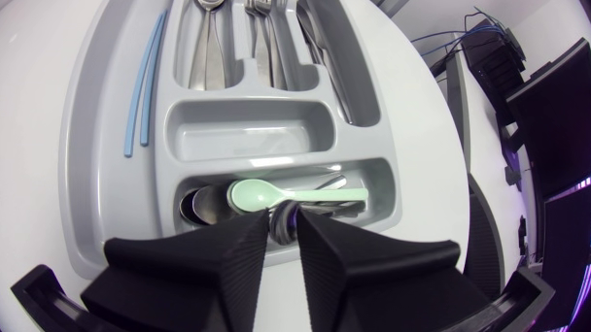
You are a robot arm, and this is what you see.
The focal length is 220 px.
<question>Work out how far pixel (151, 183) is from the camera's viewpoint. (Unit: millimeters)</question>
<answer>147 mm</answer>
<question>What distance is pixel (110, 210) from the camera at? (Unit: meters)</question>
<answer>0.13 m</answer>
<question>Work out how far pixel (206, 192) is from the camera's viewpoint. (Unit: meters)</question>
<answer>0.15 m</answer>
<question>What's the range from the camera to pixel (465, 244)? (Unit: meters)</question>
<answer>0.30 m</answer>
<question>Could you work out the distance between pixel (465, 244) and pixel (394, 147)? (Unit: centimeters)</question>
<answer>29 cm</answer>
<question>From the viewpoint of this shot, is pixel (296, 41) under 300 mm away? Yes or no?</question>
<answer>yes</answer>
